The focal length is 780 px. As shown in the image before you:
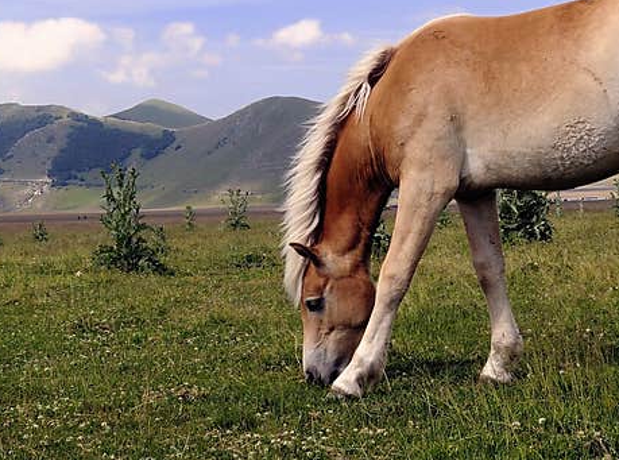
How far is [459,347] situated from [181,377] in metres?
3.49

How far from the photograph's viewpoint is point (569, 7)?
7.21 meters

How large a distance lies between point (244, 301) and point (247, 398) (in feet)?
23.6

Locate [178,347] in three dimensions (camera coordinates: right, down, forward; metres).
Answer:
(-1.82, 1.61, 10.99)

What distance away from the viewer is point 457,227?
28.5 meters

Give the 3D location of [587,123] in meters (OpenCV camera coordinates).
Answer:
(2.44, -0.94, 6.86)

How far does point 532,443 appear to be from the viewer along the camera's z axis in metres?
5.79

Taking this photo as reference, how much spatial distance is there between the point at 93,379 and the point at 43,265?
1413cm

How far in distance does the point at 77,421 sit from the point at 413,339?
4819 millimetres

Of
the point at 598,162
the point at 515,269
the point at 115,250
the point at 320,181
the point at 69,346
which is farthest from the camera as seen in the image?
the point at 115,250

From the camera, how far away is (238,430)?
23.0ft

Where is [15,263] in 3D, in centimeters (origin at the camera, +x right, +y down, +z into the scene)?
(-870, 98, 2313)

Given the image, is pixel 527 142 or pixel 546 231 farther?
pixel 546 231

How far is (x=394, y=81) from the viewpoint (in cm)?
759

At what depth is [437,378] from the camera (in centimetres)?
821

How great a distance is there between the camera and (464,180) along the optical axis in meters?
7.41

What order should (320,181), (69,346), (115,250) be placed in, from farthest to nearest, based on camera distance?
(115,250) → (69,346) → (320,181)

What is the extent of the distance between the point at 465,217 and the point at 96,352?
222 inches

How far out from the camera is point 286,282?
842 centimetres

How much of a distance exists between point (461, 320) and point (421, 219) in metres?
4.89

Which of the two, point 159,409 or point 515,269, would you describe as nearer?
point 159,409

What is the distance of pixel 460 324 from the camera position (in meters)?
11.4

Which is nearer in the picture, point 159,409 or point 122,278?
point 159,409
